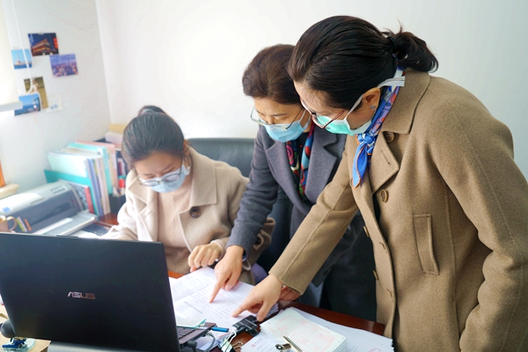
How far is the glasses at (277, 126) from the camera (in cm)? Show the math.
Opposite edges: (250, 116), (300, 122)
Physical size ≈ 14.3 cm
Size in pixels = sqrt((300 - 250)^2 + (122 - 116)^2) = 50 px
Focal length ≈ 450 px
Distance = focal length * physical size / size in pixels = 450 * 14.3 / 50 = 128.7 cm
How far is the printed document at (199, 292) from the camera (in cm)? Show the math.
Opposite edges: (172, 297), (250, 314)
Physical size ≈ 22.1 cm
Size in pixels = sqrt((250 - 172)^2 + (314 - 297)^2) = 80 px
Distance = focal length * physical size / size in pixels = 450 * 22.1 / 80 = 124.3 cm
